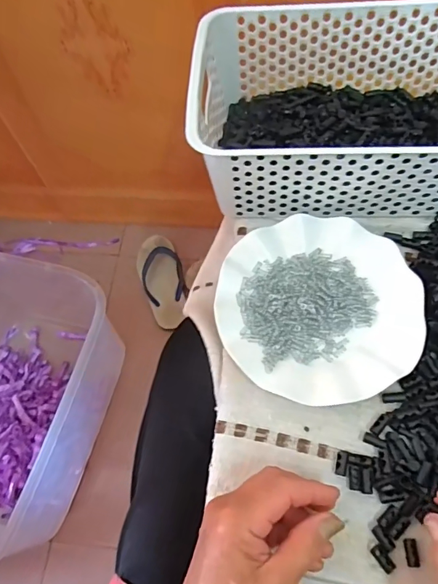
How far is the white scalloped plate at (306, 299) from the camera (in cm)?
41.1
